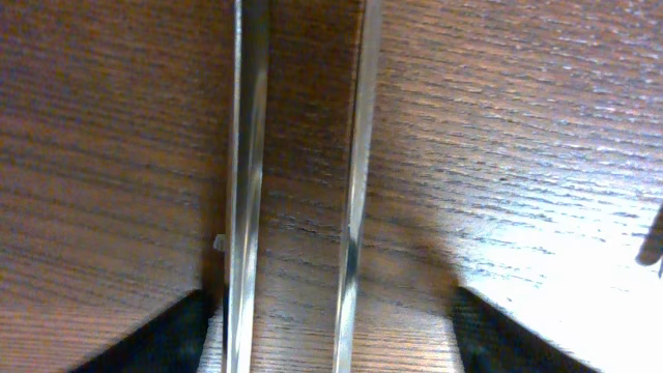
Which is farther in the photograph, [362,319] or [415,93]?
[362,319]

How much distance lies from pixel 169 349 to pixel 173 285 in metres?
0.024

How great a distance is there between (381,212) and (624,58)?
6.4 cm

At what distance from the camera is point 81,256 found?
94 mm

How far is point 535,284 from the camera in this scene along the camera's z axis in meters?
0.095

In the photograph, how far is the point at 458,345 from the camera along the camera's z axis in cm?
9.4

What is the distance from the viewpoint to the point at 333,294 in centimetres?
9.7

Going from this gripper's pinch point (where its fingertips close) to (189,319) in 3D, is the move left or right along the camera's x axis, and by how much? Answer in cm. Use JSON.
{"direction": "left", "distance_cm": 3.6}

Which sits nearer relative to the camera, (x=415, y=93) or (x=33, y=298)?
(x=415, y=93)

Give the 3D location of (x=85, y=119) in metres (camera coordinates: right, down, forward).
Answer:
(-0.059, -0.016, 0.080)

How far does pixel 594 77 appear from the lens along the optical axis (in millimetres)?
75

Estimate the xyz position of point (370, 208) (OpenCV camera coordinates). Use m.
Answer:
(0.010, 0.006, 0.087)

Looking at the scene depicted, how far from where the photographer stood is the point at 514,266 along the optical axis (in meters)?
0.093

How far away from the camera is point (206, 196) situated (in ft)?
0.284

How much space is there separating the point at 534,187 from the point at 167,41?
0.094 meters

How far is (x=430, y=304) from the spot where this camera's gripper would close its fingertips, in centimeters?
3.0

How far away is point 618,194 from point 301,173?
0.081m

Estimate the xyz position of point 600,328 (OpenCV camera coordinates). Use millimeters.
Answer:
(81, 43, 101)

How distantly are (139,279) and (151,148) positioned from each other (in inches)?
1.58

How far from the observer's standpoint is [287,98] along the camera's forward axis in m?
0.078

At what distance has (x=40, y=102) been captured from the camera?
0.079 m

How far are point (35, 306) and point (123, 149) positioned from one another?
0.061 meters

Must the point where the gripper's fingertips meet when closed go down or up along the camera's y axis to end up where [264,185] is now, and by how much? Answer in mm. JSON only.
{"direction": "up", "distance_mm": 34}

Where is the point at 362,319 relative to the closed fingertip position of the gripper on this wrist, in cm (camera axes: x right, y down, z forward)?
(1.0, 0.6, 0.5)
